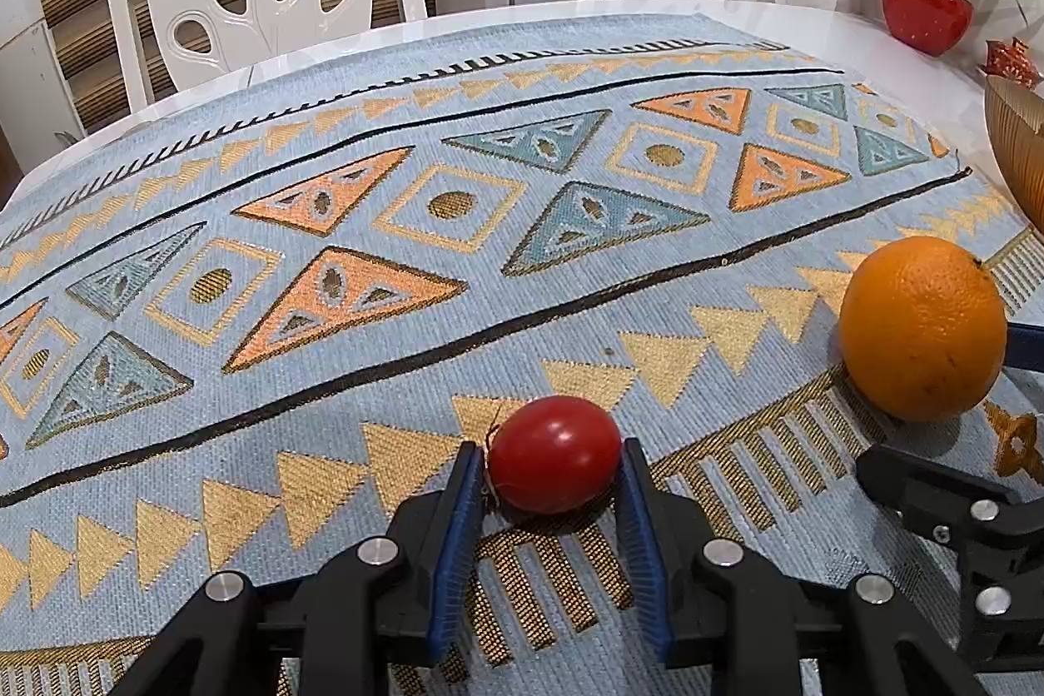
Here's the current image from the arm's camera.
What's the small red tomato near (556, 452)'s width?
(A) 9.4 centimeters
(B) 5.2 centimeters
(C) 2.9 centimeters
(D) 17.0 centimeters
(C)
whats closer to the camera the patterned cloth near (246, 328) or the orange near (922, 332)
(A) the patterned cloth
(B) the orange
(B)
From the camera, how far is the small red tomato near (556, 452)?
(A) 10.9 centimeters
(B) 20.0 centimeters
(A)
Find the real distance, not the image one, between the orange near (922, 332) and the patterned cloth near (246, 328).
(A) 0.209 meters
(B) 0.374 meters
(A)
